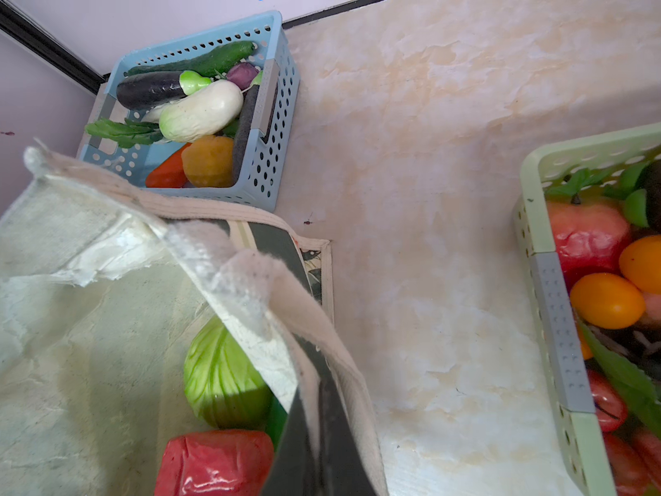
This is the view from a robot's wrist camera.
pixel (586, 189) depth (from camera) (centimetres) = 21
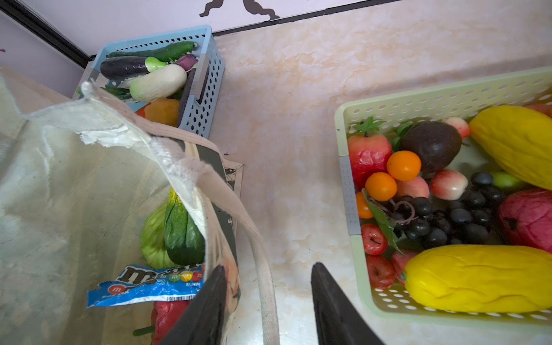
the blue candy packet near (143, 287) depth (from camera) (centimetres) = 20
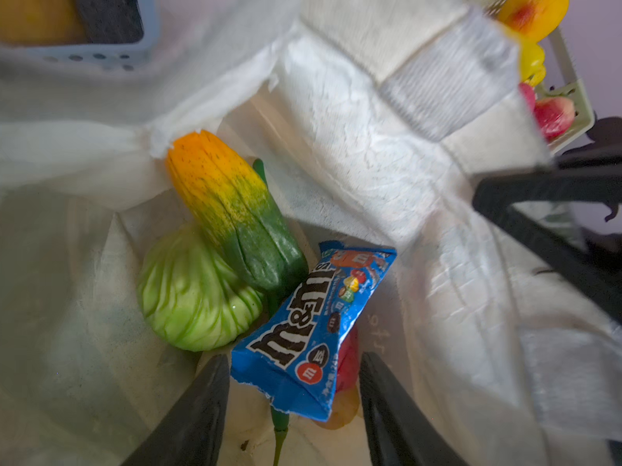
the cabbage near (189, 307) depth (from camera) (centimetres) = 17
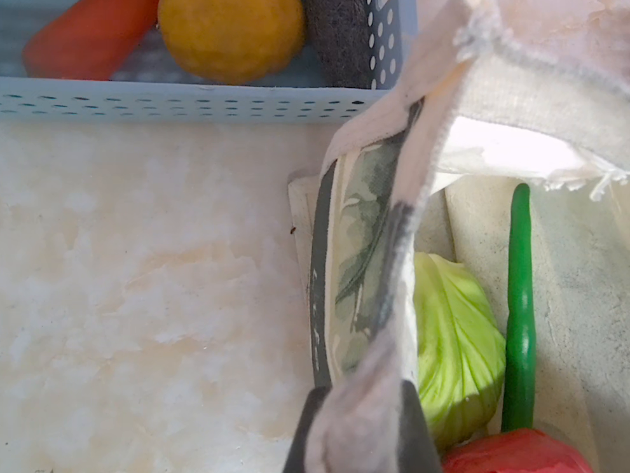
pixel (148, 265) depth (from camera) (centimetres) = 28
